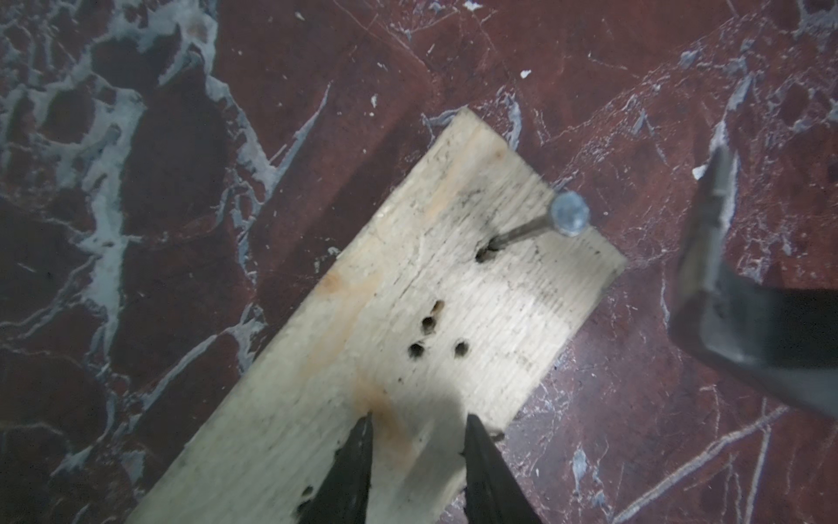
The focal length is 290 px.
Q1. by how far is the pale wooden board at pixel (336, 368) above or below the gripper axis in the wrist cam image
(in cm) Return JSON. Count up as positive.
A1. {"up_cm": 1.3}

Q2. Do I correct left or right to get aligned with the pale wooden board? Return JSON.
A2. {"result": "left"}

